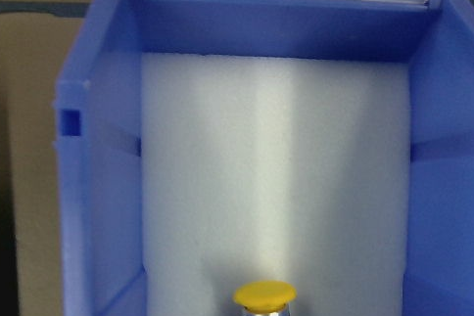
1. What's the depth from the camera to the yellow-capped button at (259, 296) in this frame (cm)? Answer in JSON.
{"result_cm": 28.1}
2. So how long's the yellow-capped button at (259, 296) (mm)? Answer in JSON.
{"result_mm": 39}
